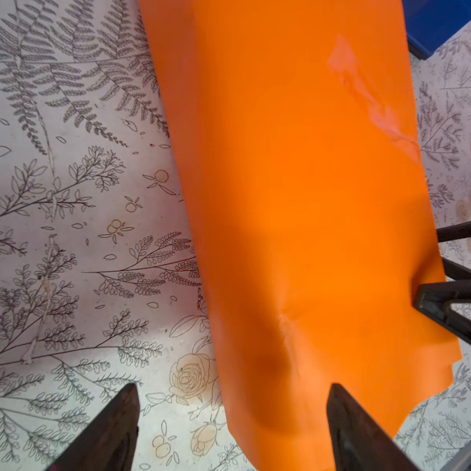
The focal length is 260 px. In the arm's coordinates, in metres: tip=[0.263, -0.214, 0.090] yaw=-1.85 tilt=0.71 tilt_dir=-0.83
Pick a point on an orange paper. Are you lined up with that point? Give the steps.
Orange paper: at (285, 84)
Spot straight below the gripper: (178, 348)
Error right in the picture ~ 0.025 m
Error up in the picture ~ 0.120 m
Picture right, in the arm's axes = (cos(yaw), sin(yaw)) = (cos(-1.85), sin(-1.85)) = (-0.276, -0.961)
Picture up, in the arm's axes = (-sin(yaw), cos(yaw)) = (0.961, -0.276)
Move = error right * picture right + error up * picture up = 0.025 * (-0.276, -0.961) + 0.120 * (0.961, -0.276) = (0.108, -0.057) m
Target = tip + move = (0.263, -0.214) + (0.108, -0.057) = (0.371, -0.271) m
Distance to move = sqrt(0.108**2 + (-0.057)**2) = 0.122 m
Lined up (within 0.02 m)? 0.122 >= 0.02, so no
